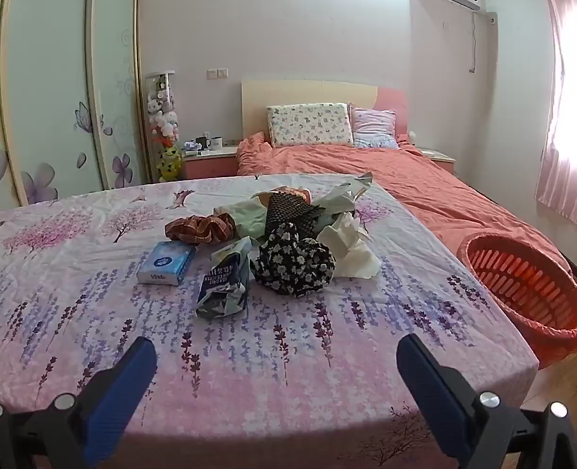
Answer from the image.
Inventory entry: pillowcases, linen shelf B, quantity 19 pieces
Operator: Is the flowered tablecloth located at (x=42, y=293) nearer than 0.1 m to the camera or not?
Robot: No.
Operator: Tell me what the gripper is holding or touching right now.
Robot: The gripper isn't holding anything; its jaws are open and empty.
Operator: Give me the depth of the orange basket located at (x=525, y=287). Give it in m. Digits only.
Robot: 0.444
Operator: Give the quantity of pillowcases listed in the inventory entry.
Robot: The entry lists 19 pieces of pillowcases.
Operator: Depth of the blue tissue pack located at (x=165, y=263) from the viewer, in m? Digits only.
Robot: 0.310
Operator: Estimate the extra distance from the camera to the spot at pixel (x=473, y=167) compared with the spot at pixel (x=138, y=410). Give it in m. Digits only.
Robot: 2.673
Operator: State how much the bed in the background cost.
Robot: I can't tell what the bed cost from a photo.
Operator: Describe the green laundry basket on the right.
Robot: The basket on the right is actually reddish-orange, not green, and it is round and looks empty.
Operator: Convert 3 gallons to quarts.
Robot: 12 quarts
